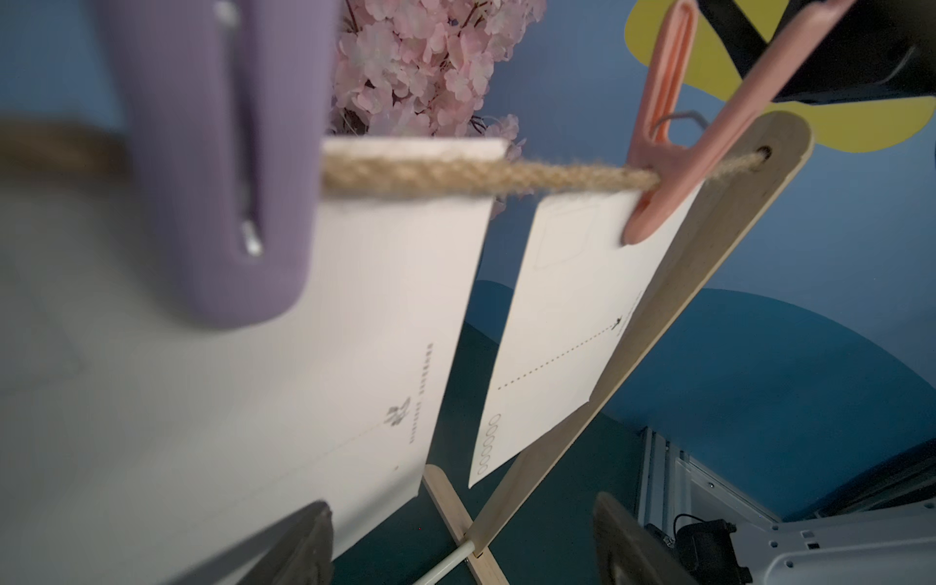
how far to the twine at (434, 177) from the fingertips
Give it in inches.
around 3.2 inches

